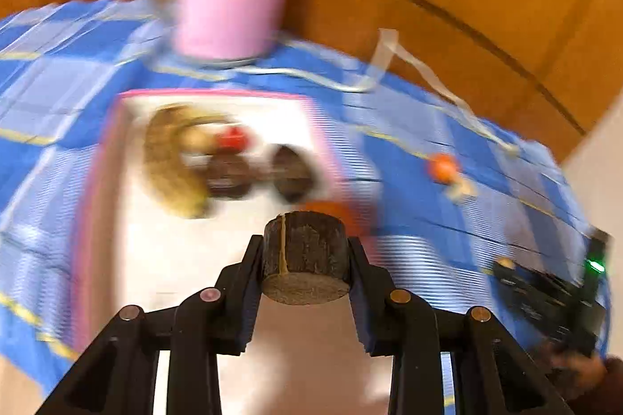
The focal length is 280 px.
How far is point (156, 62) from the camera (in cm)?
28.8
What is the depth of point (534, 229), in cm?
33.6
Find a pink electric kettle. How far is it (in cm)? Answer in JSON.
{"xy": [222, 15], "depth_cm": 26.5}
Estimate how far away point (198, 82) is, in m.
0.29
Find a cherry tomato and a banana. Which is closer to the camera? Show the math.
Cherry tomato: pixel (233, 138), depth ~ 22.2 cm
Banana: pixel (180, 189), depth ~ 17.4 cm
Depths: 17.4 < 22.2
Answer: banana
